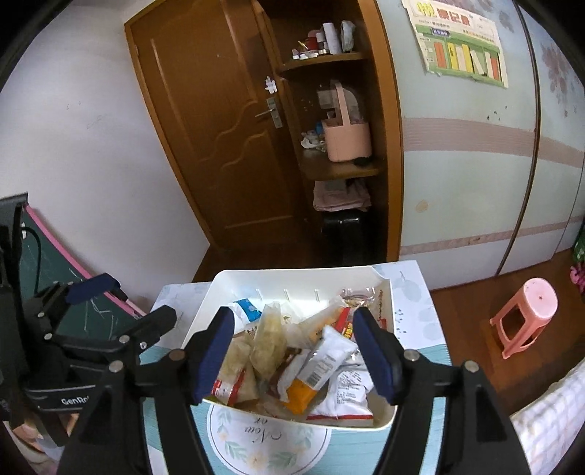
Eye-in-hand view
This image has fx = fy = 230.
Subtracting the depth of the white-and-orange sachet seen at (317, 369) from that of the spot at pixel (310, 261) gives 121.6 cm.
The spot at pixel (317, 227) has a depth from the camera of 155.5 cm.
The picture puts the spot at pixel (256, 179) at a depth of 140.6 cm.
